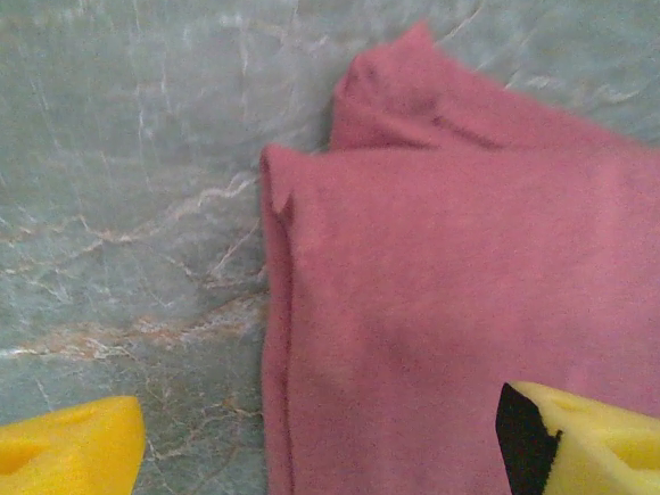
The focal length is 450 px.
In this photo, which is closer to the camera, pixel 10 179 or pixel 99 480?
pixel 99 480

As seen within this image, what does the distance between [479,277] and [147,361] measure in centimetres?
10.2

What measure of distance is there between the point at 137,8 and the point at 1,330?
0.103 metres

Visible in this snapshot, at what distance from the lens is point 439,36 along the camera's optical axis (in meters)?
0.153

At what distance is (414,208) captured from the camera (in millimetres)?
134

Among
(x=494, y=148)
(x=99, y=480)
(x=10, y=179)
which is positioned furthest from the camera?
(x=494, y=148)

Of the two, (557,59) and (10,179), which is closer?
(10,179)

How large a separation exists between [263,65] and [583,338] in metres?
0.133

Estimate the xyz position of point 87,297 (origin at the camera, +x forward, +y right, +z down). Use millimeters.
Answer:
(128, -71, 15)

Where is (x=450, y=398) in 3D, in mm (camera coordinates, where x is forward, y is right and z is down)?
(140, 37, 47)

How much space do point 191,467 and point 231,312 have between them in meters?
0.047

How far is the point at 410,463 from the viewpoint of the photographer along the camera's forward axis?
14.2 cm

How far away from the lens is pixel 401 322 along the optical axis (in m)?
0.135

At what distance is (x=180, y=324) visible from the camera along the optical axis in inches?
5.23

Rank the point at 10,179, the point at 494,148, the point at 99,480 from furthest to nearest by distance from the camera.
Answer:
the point at 494,148 → the point at 10,179 → the point at 99,480

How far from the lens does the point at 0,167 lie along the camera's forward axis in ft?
0.406

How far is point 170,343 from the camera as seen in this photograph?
0.132 metres

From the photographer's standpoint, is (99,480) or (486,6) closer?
(99,480)

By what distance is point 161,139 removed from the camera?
13.3 centimetres

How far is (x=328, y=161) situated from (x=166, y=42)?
2.43 inches

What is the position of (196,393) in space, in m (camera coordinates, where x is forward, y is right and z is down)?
(0.133, -0.040, 0.044)

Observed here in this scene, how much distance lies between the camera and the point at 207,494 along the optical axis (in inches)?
5.23

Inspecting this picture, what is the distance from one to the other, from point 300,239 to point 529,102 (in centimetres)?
9.5
